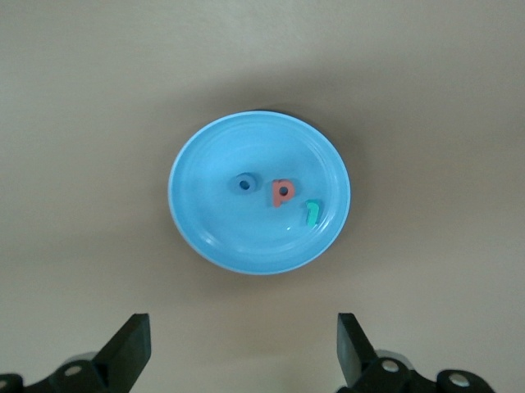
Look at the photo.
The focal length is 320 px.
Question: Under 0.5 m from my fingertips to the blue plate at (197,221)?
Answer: Yes

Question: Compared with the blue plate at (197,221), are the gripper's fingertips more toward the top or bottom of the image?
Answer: Bottom

